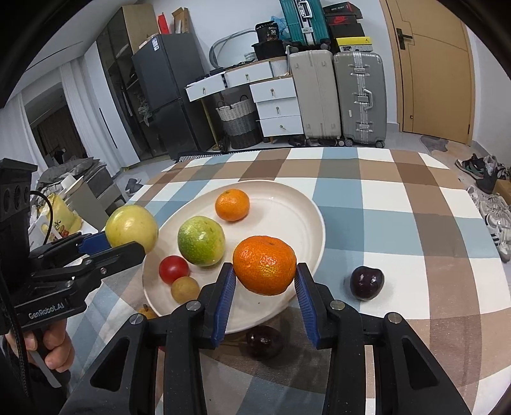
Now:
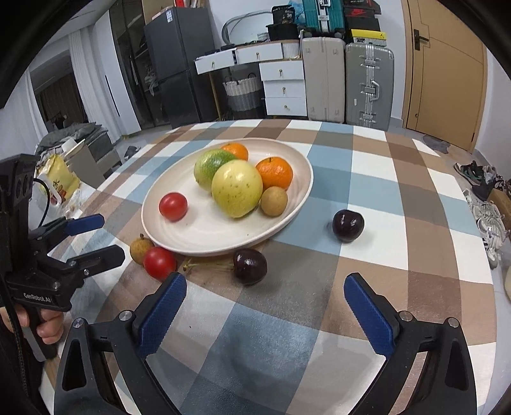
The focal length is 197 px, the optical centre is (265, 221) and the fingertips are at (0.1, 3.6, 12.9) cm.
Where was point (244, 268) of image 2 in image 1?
[259, 346]
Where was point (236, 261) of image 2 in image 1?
[250, 339]
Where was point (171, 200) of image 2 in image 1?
[171, 265]
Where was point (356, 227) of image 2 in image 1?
[376, 285]
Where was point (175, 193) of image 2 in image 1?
[174, 257]
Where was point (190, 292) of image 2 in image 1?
[205, 366]
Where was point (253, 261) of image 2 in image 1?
[268, 339]
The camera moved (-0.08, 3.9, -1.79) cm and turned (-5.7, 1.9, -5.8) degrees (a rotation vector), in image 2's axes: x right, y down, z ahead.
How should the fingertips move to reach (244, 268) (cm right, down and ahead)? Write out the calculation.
Same point in image 1: (259, 346)
Lens distortion: too large to triangulate
Estimated depth: about 13.6 cm
Right of the camera: about -1.5 cm
Down from the camera: about 3.4 cm
Offset = (right, down, depth) - fingertips = (-1.5, 3.4, 13.6) - (0.1, 3.6, 12.9) = (-1.6, -0.2, 0.7) cm
Would closing now pinch that exact spot? maybe
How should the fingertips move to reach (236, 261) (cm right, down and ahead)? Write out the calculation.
Same point in image 1: (250, 339)
Lens distortion: too large to triangulate
Estimated depth: about 13.9 cm
Right of the camera = (x - centre x) * depth / focal length = (236 - 265) * 13.9 / 197 = -2.0 cm
Down from the camera = (y - centre y) * depth / focal length = (261 - 221) * 13.9 / 197 = 2.8 cm
Offset = (right, down, depth) - fingertips = (-2.0, 2.8, 13.9) - (0.1, 3.6, 12.9) = (-2.1, -0.8, 1.0) cm
Would closing now pinch that exact spot? maybe
